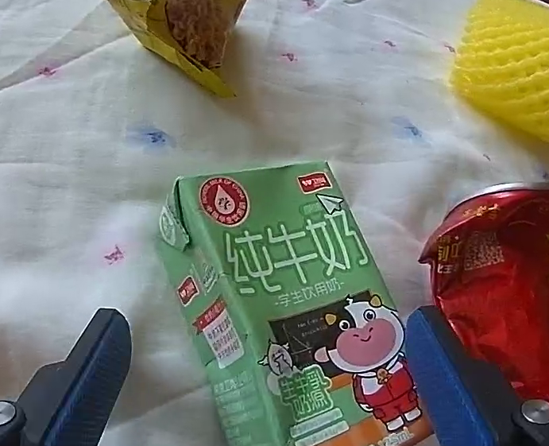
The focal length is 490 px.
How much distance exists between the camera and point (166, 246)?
0.460 ft

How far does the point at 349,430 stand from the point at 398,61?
0.18 m

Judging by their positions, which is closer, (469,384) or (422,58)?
(469,384)

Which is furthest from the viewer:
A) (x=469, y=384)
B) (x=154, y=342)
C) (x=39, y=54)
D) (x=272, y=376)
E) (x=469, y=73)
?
(x=469, y=73)

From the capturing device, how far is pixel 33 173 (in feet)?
0.48

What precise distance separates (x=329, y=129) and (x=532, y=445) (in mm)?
145

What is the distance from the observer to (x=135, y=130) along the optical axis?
0.542ft

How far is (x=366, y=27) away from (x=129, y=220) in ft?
0.53

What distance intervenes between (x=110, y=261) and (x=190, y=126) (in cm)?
5.9

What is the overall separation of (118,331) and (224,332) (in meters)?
0.03

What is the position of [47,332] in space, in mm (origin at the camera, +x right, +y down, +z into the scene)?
(-61, 31, 123)

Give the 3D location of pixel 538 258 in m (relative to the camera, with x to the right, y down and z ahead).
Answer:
(0.091, 0.014, 0.154)

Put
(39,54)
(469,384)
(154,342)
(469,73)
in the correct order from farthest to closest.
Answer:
1. (469,73)
2. (39,54)
3. (154,342)
4. (469,384)

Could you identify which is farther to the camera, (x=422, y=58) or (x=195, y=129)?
(x=422, y=58)

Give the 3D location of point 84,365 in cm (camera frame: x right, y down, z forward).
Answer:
(-3.8, 2.9, 9.2)

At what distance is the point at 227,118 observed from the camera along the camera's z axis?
0.18 m

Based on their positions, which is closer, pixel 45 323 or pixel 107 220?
pixel 45 323

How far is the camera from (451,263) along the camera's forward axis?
0.492 ft

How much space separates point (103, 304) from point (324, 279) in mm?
61

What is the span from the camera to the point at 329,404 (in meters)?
0.11

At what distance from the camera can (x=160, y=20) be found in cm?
15.4

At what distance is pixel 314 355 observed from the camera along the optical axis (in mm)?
114

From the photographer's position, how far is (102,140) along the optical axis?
160mm
